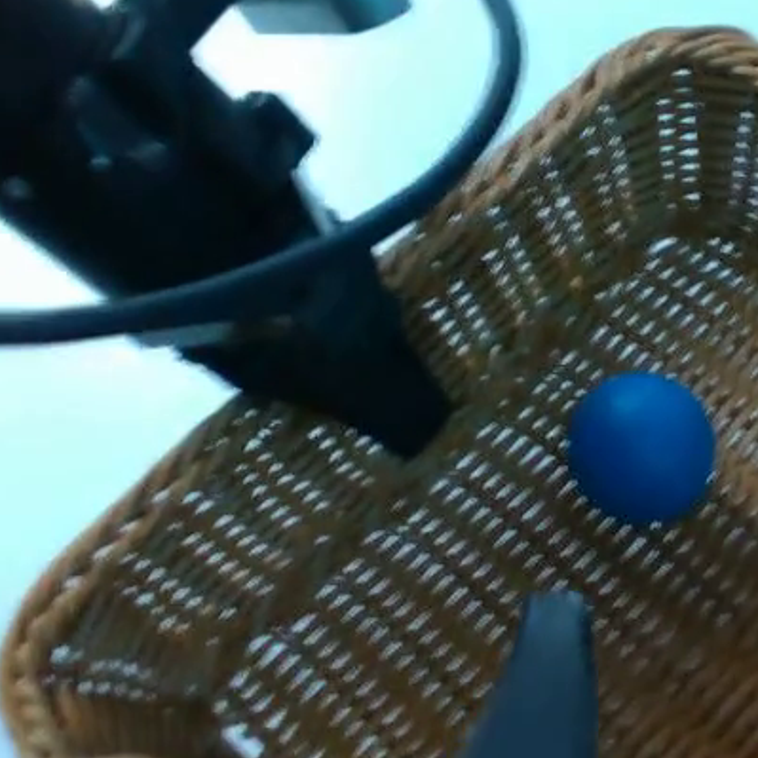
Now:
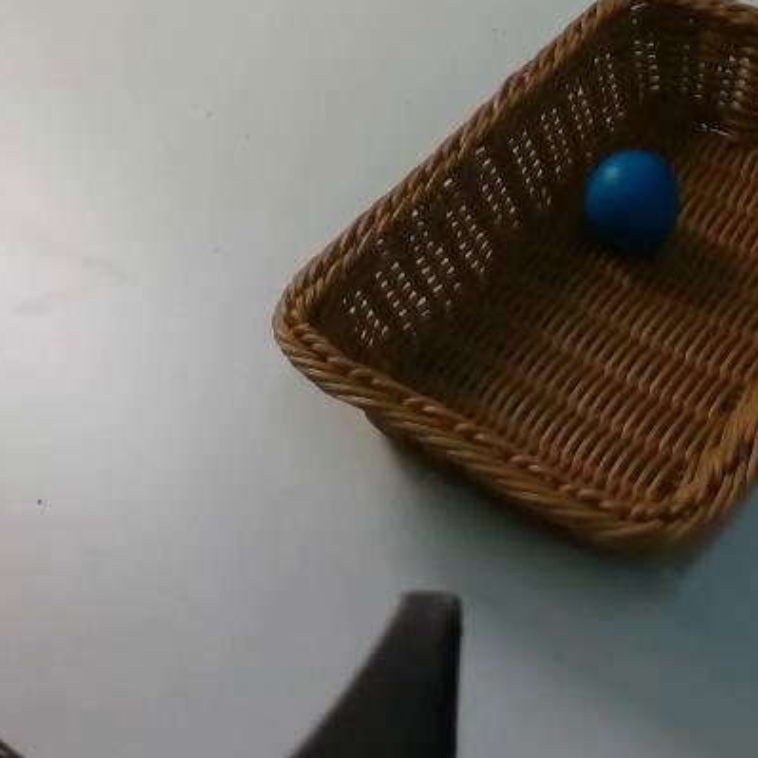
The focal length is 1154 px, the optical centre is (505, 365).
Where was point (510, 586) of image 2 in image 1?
out of view
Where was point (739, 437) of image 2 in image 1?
out of view
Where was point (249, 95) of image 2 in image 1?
hidden
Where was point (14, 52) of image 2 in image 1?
hidden
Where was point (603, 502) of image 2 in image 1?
out of view
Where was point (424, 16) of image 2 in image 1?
hidden
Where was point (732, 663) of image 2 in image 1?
out of view
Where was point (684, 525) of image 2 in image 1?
out of view
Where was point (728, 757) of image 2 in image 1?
out of view
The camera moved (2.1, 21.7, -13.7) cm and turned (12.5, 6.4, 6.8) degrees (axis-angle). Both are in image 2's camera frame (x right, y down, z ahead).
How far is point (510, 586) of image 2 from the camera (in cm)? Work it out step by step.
Same point in image 1: out of view, so can't triangulate
Depth ≈ 44.1 cm
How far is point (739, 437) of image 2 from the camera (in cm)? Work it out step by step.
Same point in image 1: out of view, so can't triangulate
Depth ≈ 40.3 cm
